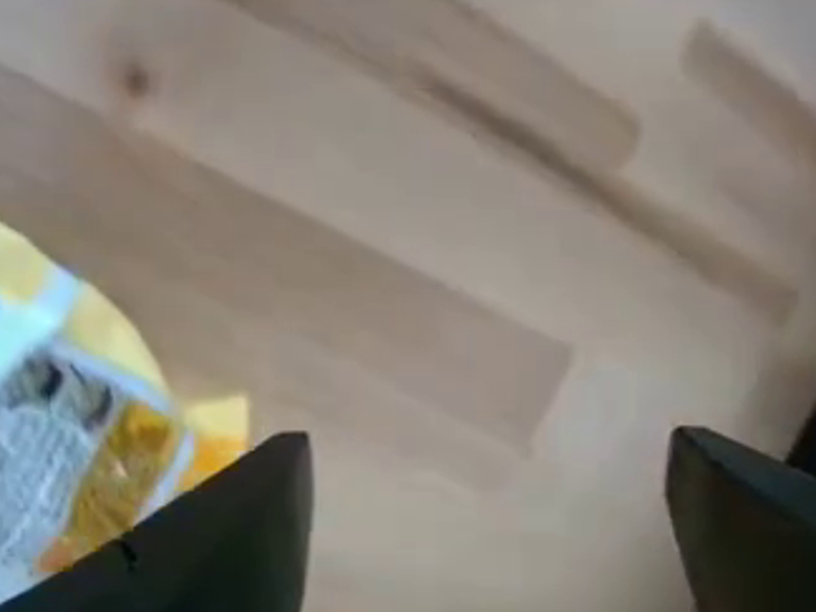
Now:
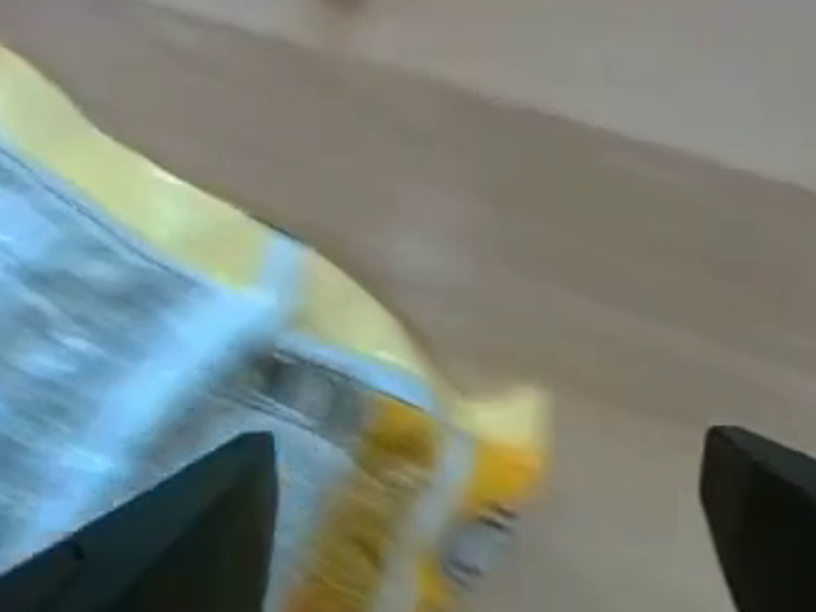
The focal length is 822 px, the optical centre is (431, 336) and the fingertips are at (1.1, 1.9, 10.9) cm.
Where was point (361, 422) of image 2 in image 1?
[113, 417]
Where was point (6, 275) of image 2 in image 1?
out of view
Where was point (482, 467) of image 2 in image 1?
[198, 454]
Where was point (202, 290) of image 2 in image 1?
out of view
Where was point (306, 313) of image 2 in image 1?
[71, 328]
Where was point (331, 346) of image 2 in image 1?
[91, 356]
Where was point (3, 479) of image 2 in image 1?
out of view
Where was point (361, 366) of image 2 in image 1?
[116, 373]
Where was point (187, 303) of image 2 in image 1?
out of view
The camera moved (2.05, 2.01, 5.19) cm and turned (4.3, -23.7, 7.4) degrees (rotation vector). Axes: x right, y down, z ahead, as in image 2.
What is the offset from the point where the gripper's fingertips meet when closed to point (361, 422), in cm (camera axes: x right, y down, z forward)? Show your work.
Same point in image 1: (113, 417)
Lens distortion: small
Without the rotation = (113, 417) rotated by (-4.3, 23.7, -7.4) degrees = (482, 490)
Shift in x = 482 − 361 = 121 px
Pixels from centre = 482 − 431 = 51 px
Depth = (focal length × move right − pixels from centre × move ahead) ÷ shift = (822 × 2.05 − 51 × 5.19) ÷ 121 = (1685.1 − 264.69) ÷ 121 = 1420.41 ÷ 121 = 11.7 cm
Right of the camera = (x − centre x) × depth ÷ focal length = (361 − 431) × 11.7 ÷ 822 = -1.0 cm
Down from the camera = (y − centre y) × depth ÷ focal length = (422 − 336) × 11.7 ÷ 822 = 1.2 cm
Offset = (right, down, depth) − fingertips = (-1.0, 1.2, 11.7) − (1.1, 1.9, 10.9) = (-2.1, -0.7, 0.8) cm
Would closing now pinch that exact spot? maybe
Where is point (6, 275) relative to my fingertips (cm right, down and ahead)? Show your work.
Same point in image 1: out of view, so can't triangulate
Depth by eye ≈ 12.0 cm
Right of the camera = (x − centre x) × depth ÷ focal length = (6 − 431) × 12.0 ÷ 822 = -6.2 cm
Down from the camera = (y − centre y) × depth ÷ focal length = (275 − 336) × 12.0 ÷ 822 = -0.9 cm
Offset = (right, down, depth) − fingertips = (-6.2, -0.9, 12.0) − (1.1, 1.9, 10.9) = (-7.3, -2.8, 1.1) cm
Would closing now pinch that exact spot? no
